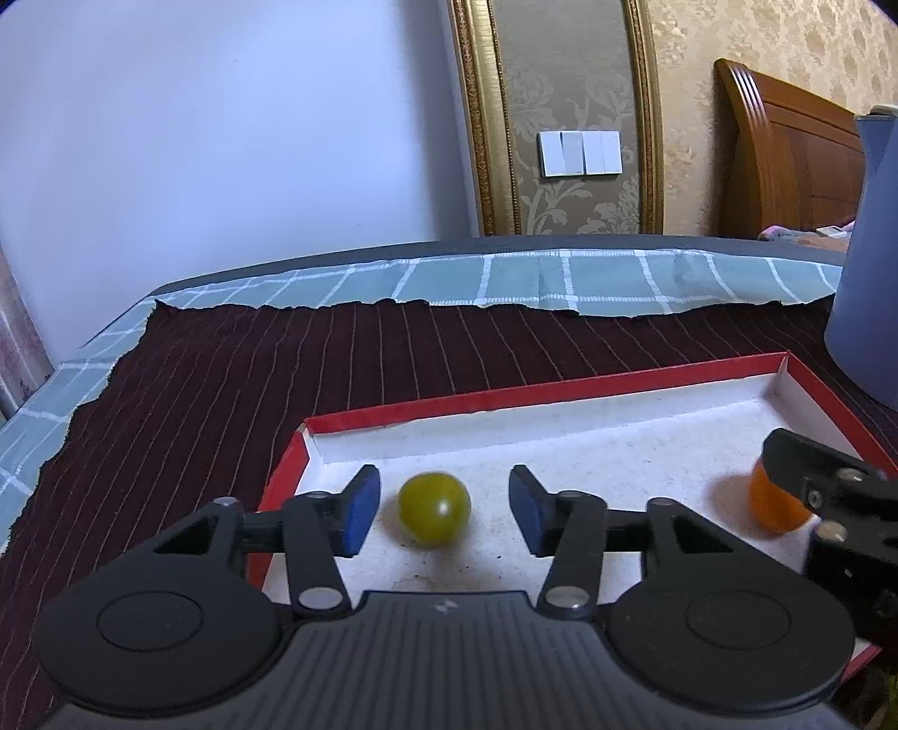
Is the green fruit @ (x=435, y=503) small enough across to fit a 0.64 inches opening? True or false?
false
